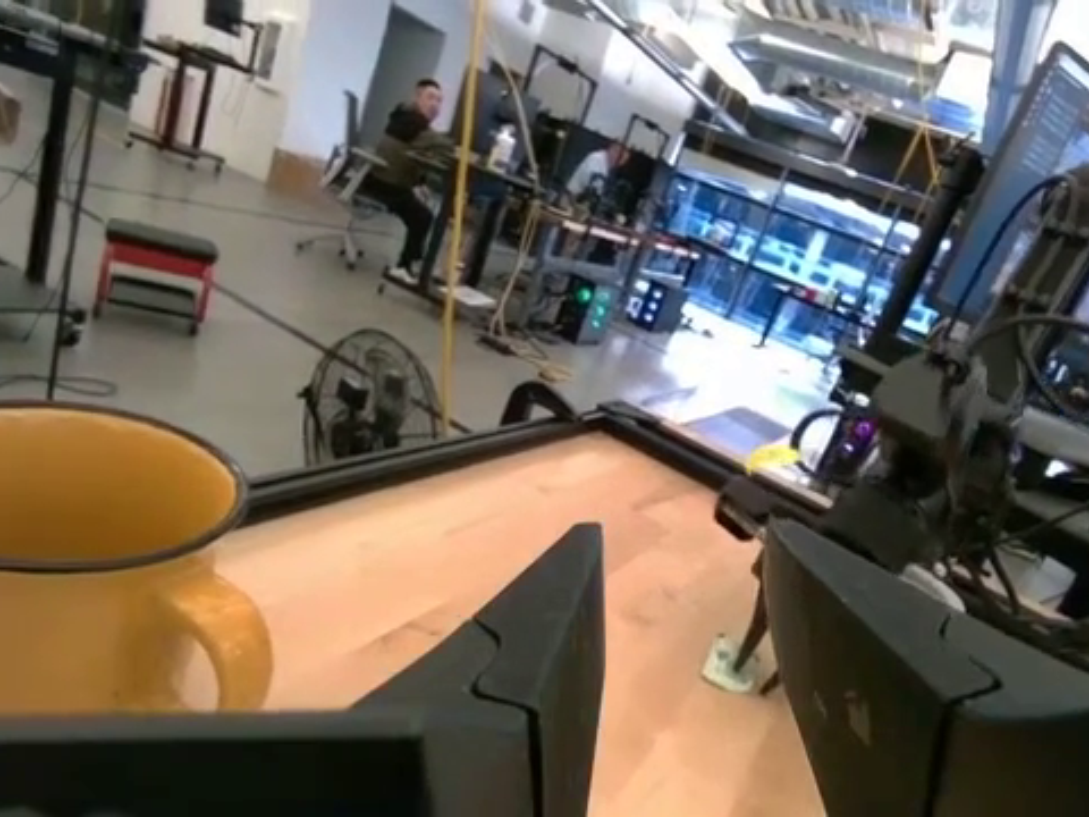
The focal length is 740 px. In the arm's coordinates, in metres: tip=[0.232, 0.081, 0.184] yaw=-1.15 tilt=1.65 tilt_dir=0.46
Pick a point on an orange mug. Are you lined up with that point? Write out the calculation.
Orange mug: pixel (37, 577)
Where the gripper would land if it went straight down: below the picture
Error right in the picture ≈ -0.146 m
Error up in the picture ≈ 0.086 m
Picture right, in the arm's axes = (cos(yaw), sin(yaw)) = (cos(-1.15), sin(-1.15)) = (0.408, -0.913)
Picture up, in the arm's axes = (-sin(yaw), cos(yaw)) = (0.913, 0.408)
Move = error right × picture right + error up × picture up = -0.146 × (0.408, -0.913) + 0.086 × (0.913, 0.408) = (0.019, 0.168) m
Goal = tip + move = (0.232, 0.081) + (0.019, 0.168) = (0.251, 0.249) m
Distance to move = √(0.019² + 0.168²) = 0.169 m
Lined up (within 0.02 m)? 0.169 ≥ 0.02, so no
